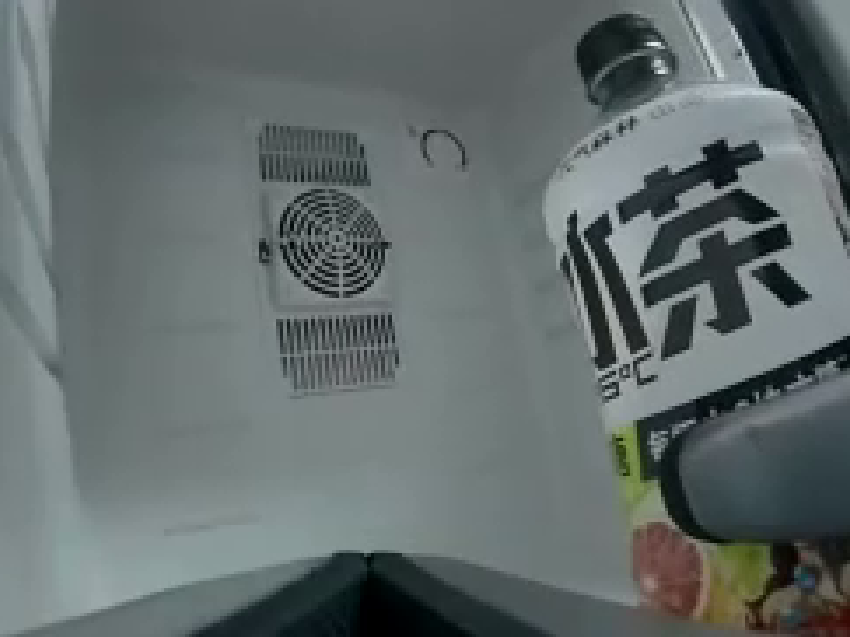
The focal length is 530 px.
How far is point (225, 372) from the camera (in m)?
0.32
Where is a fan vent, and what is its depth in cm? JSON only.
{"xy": [323, 250], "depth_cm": 36.3}
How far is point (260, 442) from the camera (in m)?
0.32
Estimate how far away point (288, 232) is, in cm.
35.5
